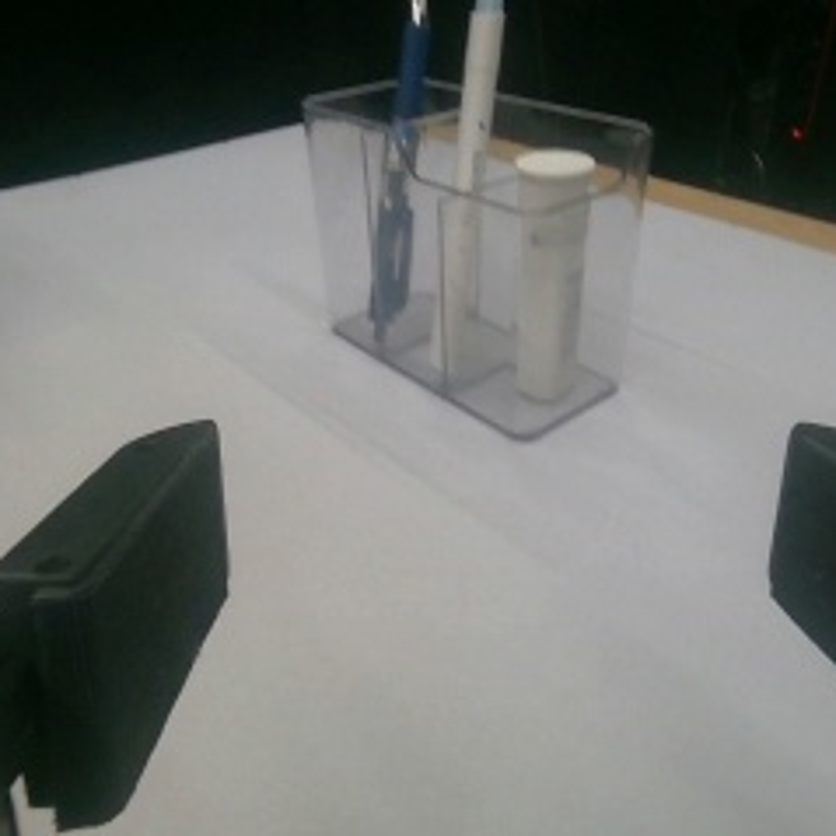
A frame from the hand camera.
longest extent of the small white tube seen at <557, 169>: 87 mm
